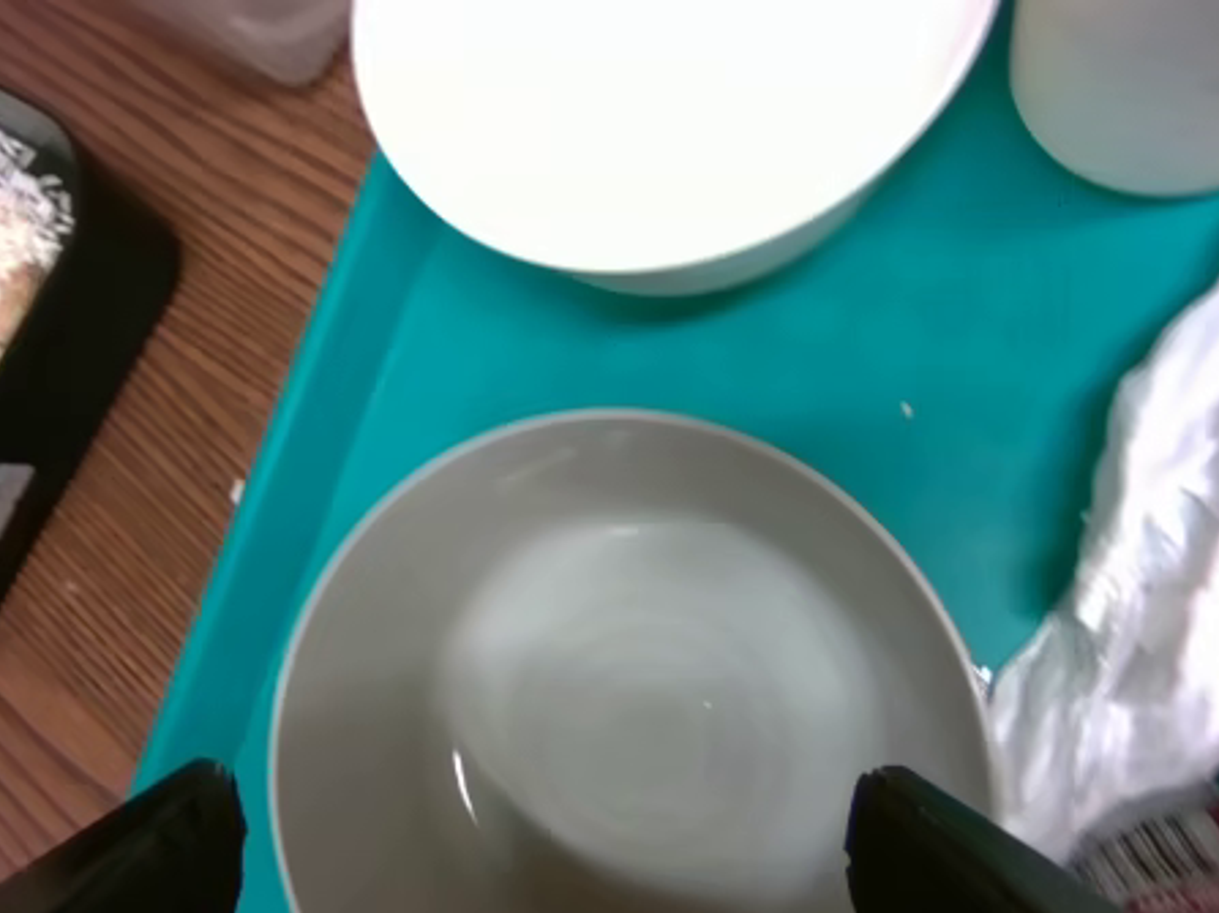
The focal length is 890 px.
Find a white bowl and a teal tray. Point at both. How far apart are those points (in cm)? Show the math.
White bowl: pixel (644, 140), depth ≈ 16.3 cm
Teal tray: pixel (991, 295), depth ≈ 18.0 cm
Difference in the image plane ≈ 7.7 cm
Depth difference = 18.0 − 16.3 = 1.7 cm
Total distance = √(difference in the image plane² + depth difference²) = √(7.7² + 1.7²) = 7.9 cm
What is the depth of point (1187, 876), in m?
0.15
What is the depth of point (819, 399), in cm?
18.7
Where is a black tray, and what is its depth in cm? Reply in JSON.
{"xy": [34, 451], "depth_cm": 22.3}
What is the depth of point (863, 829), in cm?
9.3
